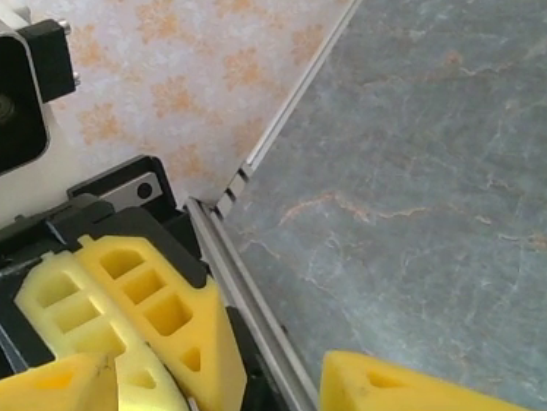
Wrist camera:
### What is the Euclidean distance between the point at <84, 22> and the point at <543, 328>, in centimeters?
52.4 centimeters

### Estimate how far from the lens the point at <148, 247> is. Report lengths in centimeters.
16.0 centimeters

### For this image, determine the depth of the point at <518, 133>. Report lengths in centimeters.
40.5 centimeters

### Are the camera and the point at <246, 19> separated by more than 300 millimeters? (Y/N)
Y

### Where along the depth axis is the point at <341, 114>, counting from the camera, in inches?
22.4 inches

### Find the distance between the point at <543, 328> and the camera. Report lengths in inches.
13.7 inches

